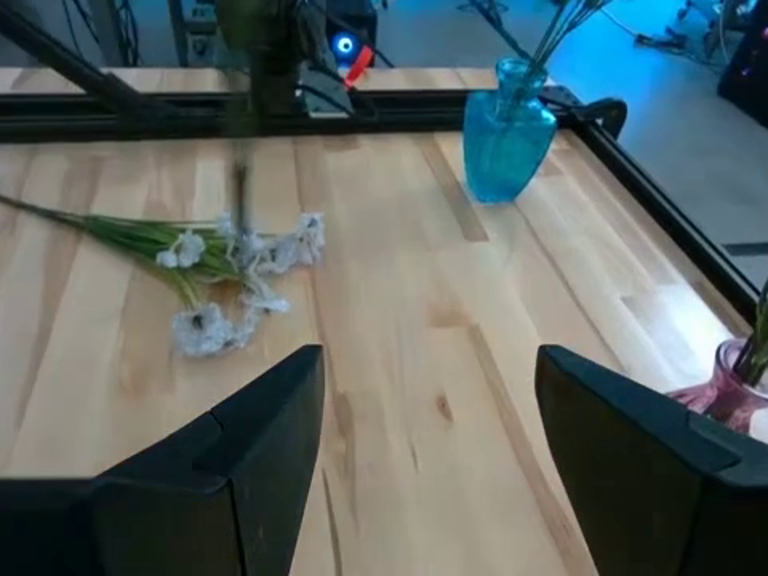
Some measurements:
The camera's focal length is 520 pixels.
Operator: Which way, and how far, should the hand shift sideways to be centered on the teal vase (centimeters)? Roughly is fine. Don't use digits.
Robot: nine centimetres right
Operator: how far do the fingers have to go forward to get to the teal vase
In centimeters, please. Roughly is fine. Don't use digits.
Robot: thirty-nine centimetres
